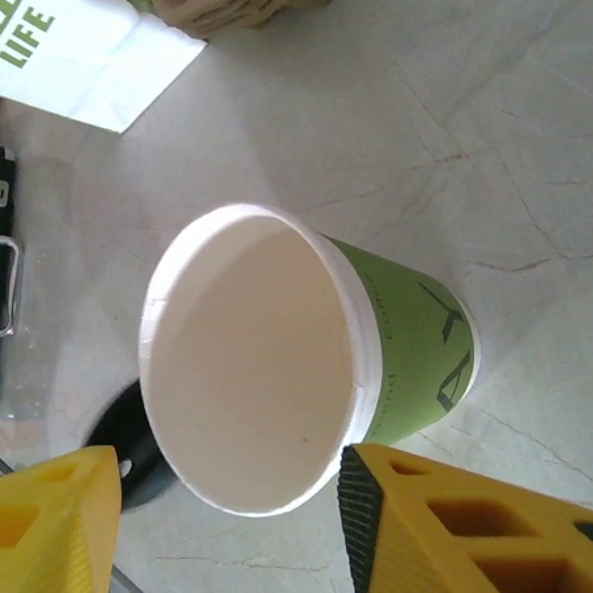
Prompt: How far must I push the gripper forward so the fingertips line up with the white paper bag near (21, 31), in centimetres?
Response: 26.4 centimetres

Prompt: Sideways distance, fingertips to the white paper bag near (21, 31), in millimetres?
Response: Left: 120 millimetres

